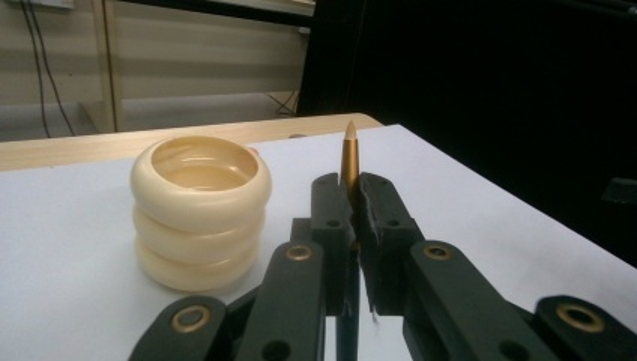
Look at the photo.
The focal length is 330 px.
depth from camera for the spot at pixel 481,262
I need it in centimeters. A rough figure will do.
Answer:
Depth: 39 centimeters.
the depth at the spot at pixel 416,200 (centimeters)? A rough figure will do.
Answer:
I'd say 47 centimeters.
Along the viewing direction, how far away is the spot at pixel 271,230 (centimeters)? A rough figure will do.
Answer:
I'd estimate 34 centimeters.
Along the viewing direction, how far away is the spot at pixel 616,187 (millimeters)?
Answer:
Its depth is about 330 millimeters.
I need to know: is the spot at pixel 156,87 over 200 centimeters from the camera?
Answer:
no
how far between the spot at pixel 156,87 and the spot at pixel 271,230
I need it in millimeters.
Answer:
Best guess: 1378 millimeters.
